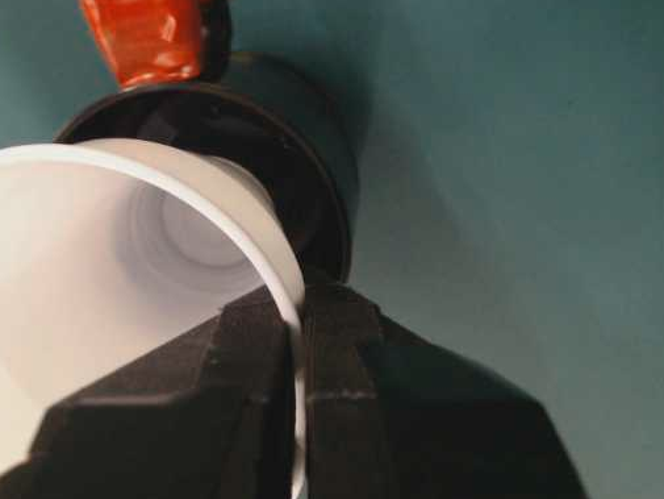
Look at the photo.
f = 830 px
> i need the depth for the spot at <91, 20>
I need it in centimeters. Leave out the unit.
16.3
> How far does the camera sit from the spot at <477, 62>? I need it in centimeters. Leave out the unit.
22.6
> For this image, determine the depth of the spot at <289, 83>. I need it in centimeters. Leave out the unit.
20.7
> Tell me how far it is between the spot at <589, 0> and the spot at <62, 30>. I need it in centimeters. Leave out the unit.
14.3
